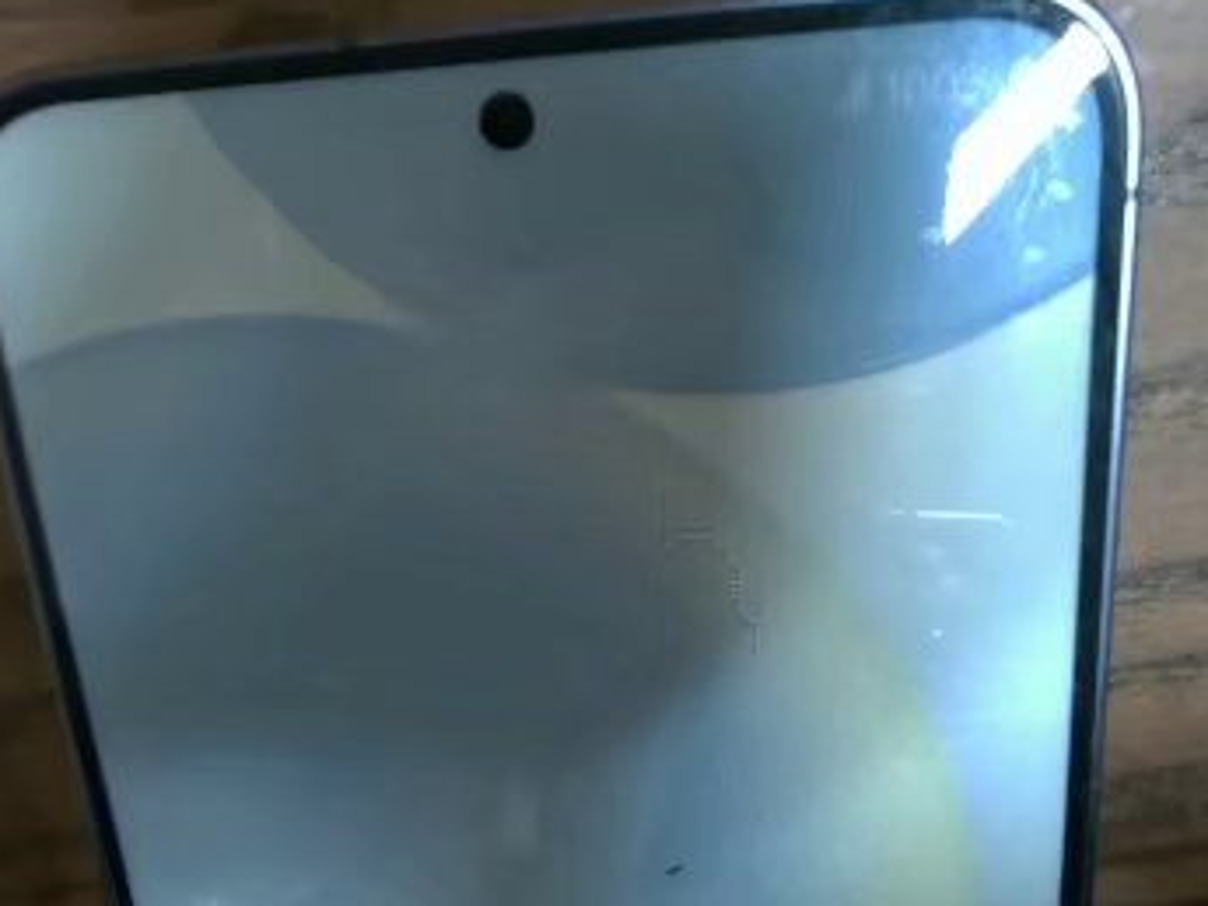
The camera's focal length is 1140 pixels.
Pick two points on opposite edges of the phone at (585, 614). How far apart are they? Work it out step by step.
Physical size ≈ 7.7 cm
Opposite edges: (42, 618), (1107, 611)
Size in the image = sqrt((1107 - 42)^2 + (618 - 611)^2) = 1065 px
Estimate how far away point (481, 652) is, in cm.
8.2
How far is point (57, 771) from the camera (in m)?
0.097
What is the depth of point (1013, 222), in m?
0.070
